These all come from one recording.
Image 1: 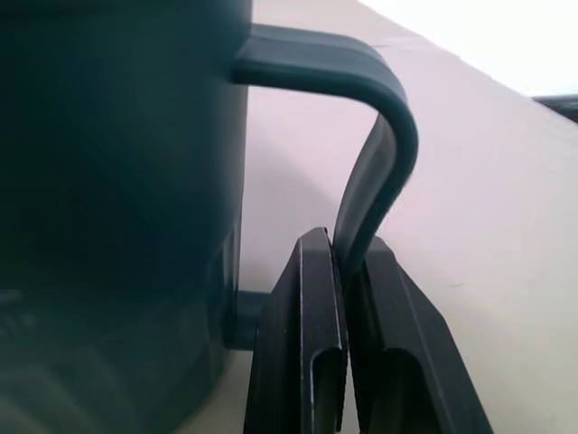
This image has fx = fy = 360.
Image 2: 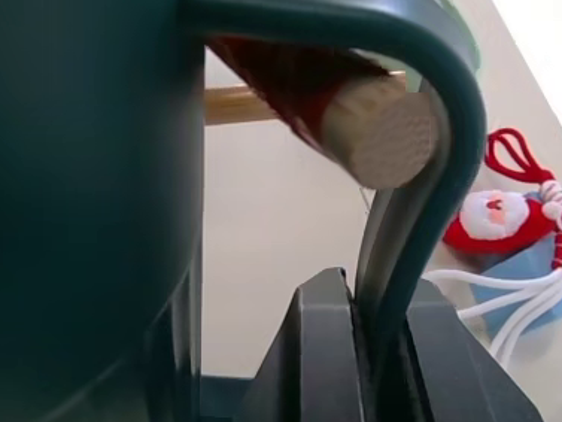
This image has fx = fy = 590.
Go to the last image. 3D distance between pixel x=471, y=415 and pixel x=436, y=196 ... 2.4 centimeters
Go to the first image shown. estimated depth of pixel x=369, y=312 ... 6.2 centimeters
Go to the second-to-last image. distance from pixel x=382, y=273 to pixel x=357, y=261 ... 0.5 centimeters
